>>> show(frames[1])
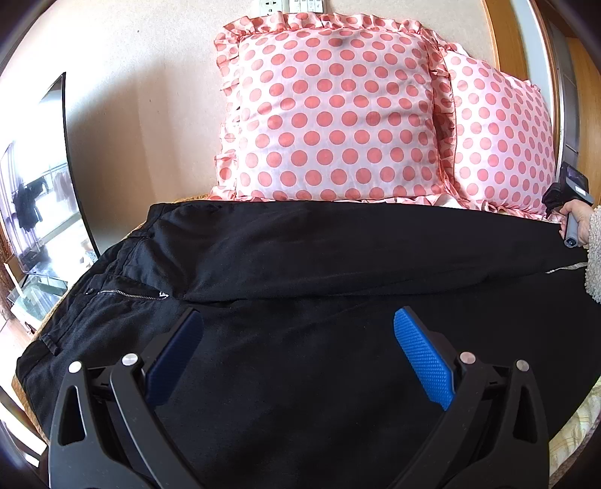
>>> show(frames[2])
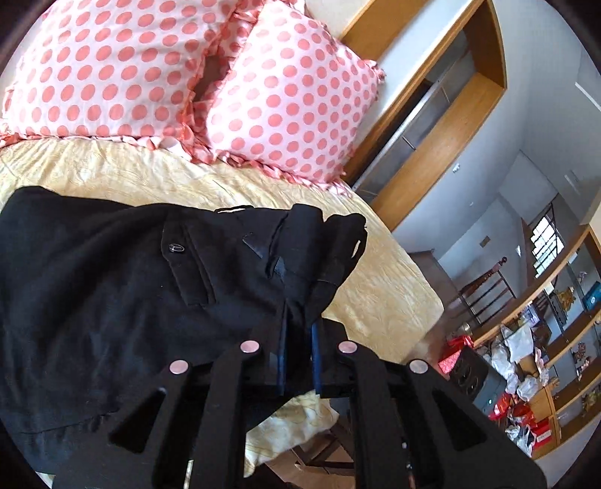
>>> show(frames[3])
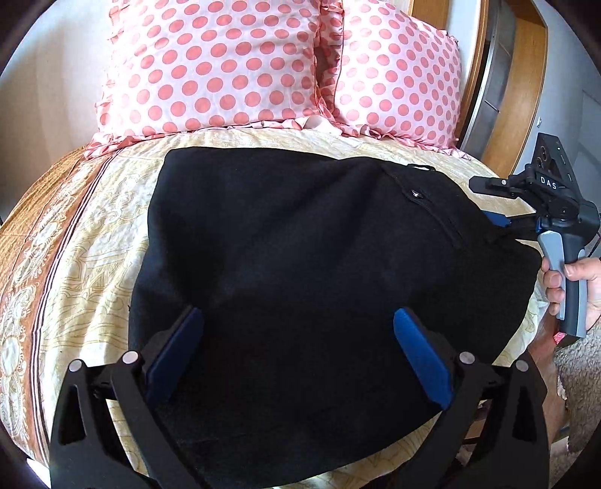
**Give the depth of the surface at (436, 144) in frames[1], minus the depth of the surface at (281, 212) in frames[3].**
22.8 cm

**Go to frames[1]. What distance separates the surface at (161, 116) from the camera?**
47.2 cm

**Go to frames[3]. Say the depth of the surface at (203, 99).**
31.8 cm

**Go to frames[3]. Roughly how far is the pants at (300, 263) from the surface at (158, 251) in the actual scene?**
9.0 cm

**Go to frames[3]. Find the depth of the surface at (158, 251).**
12.5 cm

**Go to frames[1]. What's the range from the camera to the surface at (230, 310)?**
18.5 cm

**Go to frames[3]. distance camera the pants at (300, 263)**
14.3 cm

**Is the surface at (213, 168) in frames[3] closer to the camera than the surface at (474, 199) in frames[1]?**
yes

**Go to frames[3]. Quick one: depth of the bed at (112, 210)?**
17.9 cm

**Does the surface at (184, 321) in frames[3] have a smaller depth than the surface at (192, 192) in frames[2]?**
yes

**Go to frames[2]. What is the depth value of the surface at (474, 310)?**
323.9 cm

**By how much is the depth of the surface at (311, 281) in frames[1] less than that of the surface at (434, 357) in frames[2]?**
155.3 cm

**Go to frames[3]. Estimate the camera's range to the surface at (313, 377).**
10.0 cm

